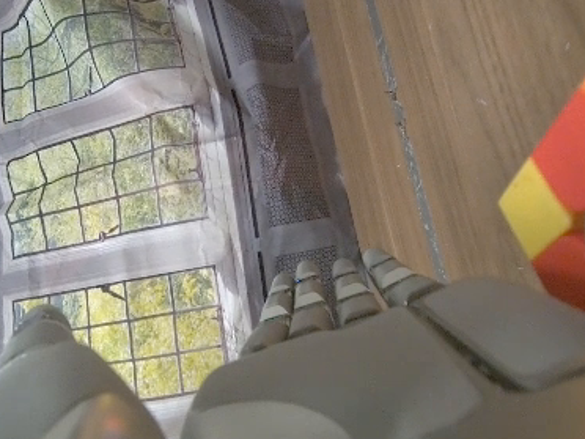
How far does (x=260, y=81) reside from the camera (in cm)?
55.9

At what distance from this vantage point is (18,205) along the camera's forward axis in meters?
0.537

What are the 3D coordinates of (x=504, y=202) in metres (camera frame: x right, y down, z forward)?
(0.057, -0.004, 0.104)

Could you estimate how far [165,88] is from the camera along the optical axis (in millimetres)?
526

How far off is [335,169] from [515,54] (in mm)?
410

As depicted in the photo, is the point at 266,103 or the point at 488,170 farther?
the point at 266,103

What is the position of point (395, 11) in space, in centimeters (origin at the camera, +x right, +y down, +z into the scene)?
(7.4, -14.1, 28.7)

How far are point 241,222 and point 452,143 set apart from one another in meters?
0.323

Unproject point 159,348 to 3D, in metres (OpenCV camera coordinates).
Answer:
(-0.195, 0.174, 0.479)

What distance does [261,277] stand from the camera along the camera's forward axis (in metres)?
0.502

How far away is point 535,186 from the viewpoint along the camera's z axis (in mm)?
93

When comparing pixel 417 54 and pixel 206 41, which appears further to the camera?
pixel 206 41

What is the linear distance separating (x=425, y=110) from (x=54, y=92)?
1.915 ft

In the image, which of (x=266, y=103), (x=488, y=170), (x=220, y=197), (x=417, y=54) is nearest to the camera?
(x=488, y=170)

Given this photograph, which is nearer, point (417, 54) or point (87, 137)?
point (417, 54)

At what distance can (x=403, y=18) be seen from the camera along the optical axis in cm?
27.7

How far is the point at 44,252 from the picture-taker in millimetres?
517

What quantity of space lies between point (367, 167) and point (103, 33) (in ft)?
1.461

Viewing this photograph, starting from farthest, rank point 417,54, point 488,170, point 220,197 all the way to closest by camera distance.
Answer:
point 220,197, point 417,54, point 488,170

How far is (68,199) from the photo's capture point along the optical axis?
521mm

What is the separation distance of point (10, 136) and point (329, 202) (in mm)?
551

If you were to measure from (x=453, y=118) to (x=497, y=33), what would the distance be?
0.184 ft

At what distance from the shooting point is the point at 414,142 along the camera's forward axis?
296 mm
